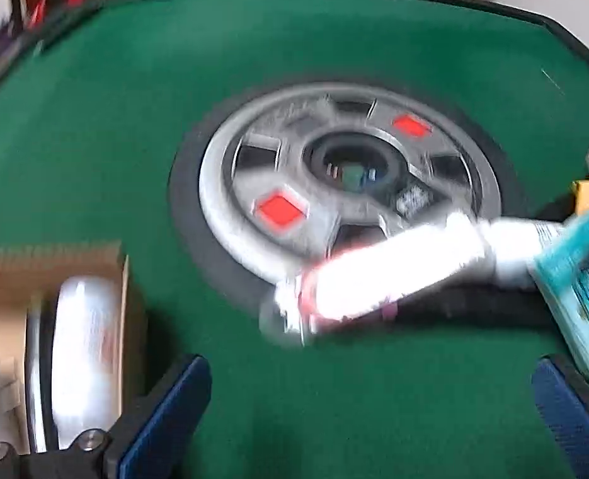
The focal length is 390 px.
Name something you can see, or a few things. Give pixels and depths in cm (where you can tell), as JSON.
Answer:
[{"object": "round silver control panel", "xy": [343, 179], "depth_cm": 23.2}, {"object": "clear tube pack", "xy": [387, 273]}, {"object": "cardboard box", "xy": [9, 261]}, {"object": "white bottle", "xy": [84, 355], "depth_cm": 12.7}]

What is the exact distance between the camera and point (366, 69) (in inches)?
12.84

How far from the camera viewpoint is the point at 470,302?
170 millimetres

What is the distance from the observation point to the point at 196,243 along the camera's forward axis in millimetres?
204

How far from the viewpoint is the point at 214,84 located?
11.97 inches

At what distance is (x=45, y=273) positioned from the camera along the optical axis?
0.495 ft

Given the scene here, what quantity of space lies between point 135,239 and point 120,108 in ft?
0.48

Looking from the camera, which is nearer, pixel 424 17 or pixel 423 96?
pixel 423 96

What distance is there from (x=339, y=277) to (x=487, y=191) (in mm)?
130

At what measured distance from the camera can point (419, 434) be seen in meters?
0.14

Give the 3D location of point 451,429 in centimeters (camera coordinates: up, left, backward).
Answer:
(-8.2, -6.4, -14.2)

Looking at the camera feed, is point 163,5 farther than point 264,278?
Yes

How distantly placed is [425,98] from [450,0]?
356mm

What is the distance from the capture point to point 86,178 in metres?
0.24

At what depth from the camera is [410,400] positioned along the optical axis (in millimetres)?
151

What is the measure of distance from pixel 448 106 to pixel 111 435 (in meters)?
0.32

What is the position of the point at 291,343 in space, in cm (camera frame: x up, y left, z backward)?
(-4.6, 0.2, -17.0)

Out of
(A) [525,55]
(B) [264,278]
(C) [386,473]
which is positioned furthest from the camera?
(A) [525,55]
